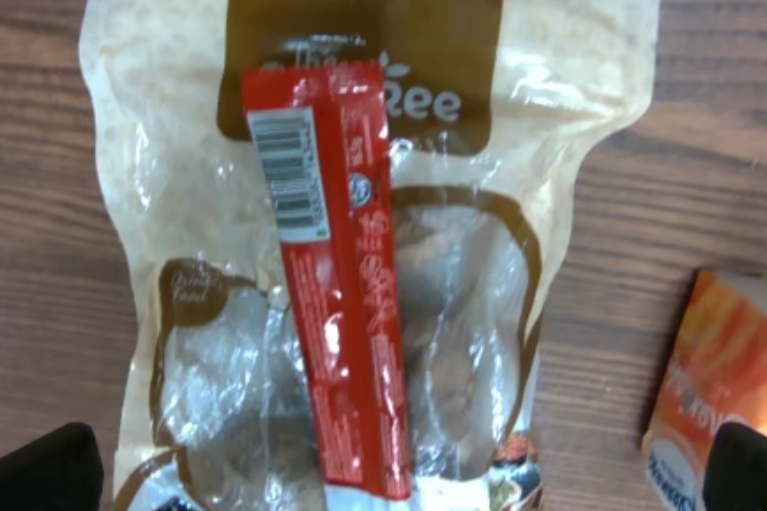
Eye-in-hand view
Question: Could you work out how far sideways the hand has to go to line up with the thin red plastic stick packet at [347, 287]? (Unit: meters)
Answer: 0.011 meters to the left

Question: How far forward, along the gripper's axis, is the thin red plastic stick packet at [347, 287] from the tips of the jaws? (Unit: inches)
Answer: 2.3 inches

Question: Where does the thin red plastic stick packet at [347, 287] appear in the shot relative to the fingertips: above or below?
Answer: above

